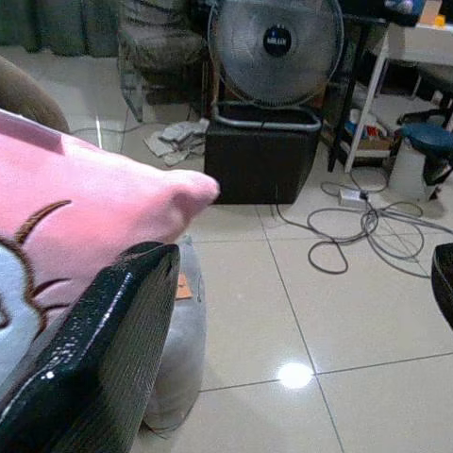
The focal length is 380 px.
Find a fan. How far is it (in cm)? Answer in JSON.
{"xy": [275, 47], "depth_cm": 126.8}
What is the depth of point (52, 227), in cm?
19.1
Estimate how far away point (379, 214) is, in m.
1.614
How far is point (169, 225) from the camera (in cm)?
21.6
